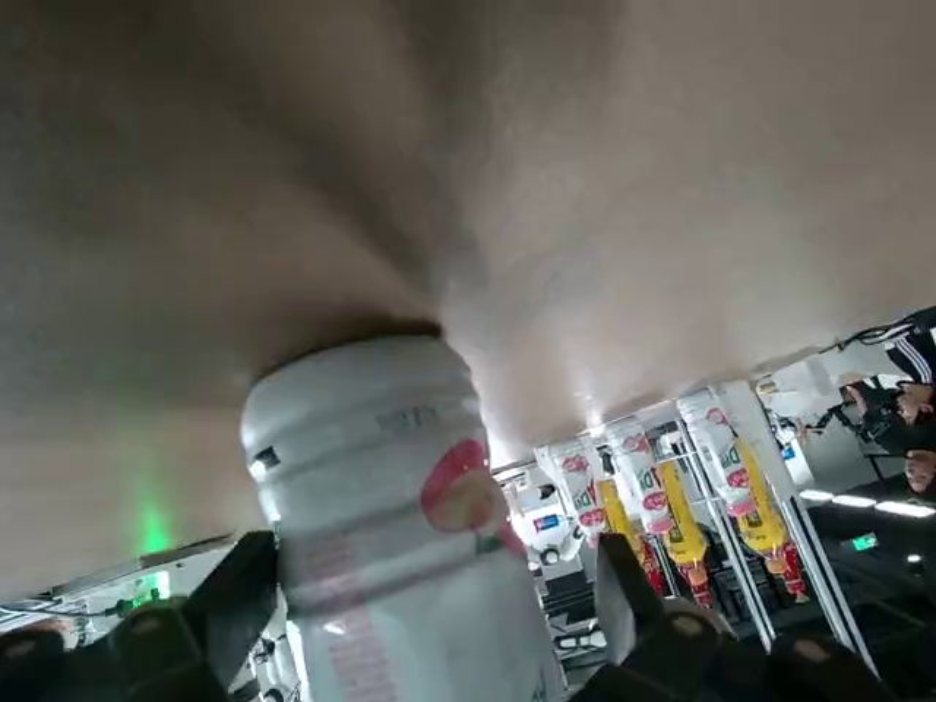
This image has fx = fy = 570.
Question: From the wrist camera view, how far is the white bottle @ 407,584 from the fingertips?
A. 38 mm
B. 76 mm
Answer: A. 38 mm

